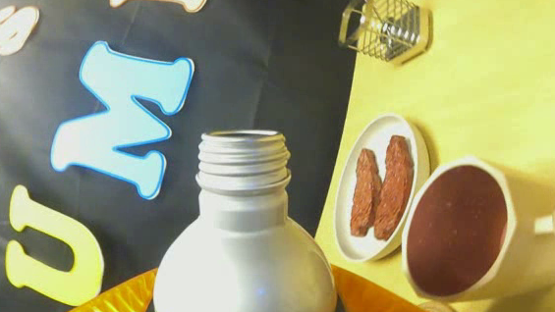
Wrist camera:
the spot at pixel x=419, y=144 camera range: 0.319 m
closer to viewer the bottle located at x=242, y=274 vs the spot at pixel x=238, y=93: The bottle located at x=242, y=274
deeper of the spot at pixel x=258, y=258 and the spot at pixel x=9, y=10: The spot at pixel x=9, y=10
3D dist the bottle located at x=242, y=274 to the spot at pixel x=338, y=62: 0.668 m
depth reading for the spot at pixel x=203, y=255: 0.096 m
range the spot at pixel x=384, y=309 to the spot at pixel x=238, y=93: 0.600 m
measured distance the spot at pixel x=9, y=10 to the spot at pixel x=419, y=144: 1.048 m
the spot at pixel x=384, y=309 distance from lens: 0.101 m
